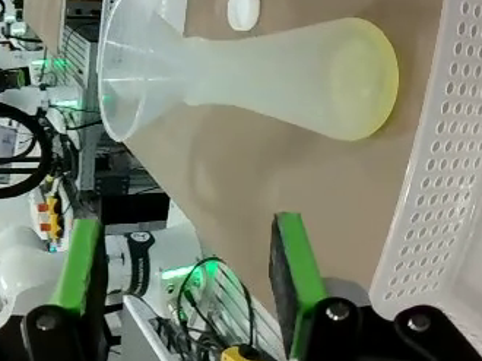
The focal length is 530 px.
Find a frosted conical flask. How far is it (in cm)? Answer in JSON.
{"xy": [326, 79], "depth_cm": 38.0}
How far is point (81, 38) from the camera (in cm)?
204.1
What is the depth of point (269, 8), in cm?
57.5
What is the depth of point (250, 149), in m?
0.611
